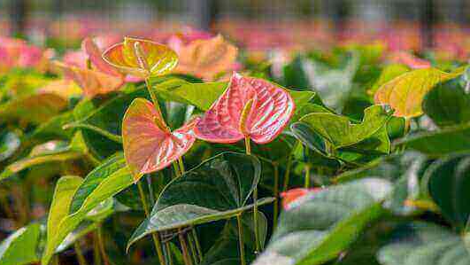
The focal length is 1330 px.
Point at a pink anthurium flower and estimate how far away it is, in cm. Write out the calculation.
Pixel: (247, 112)
Edge pixels: (194, 129), (292, 98)
Size in pixels = sqrt((292 - 194)**2 + (129 - 98)**2) = 103 px
Physical size ~ 7.8 cm
Depth = focal length * physical size / size in pixels = 1330 * 7.8 / 103 = 100.7 cm
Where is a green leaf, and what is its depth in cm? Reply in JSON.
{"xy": [309, 238], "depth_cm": 87.8}
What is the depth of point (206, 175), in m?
1.059
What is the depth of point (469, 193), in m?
0.876
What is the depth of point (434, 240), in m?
0.860
